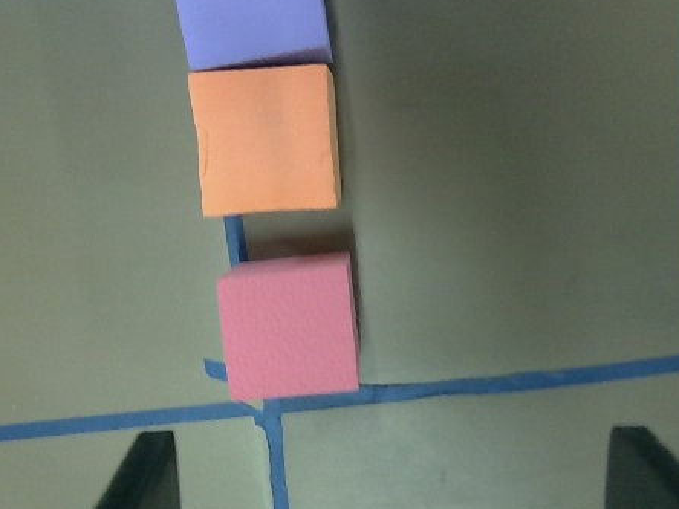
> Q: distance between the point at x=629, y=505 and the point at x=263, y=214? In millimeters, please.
I'd say 265mm.
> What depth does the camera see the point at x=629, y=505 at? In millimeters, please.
132mm.
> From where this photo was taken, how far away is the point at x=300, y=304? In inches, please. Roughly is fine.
It's 12in away.
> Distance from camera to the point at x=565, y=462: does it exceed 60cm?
Nope.
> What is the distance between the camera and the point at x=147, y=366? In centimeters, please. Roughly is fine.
Its depth is about 39cm.
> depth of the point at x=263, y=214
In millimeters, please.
I'd say 370mm.
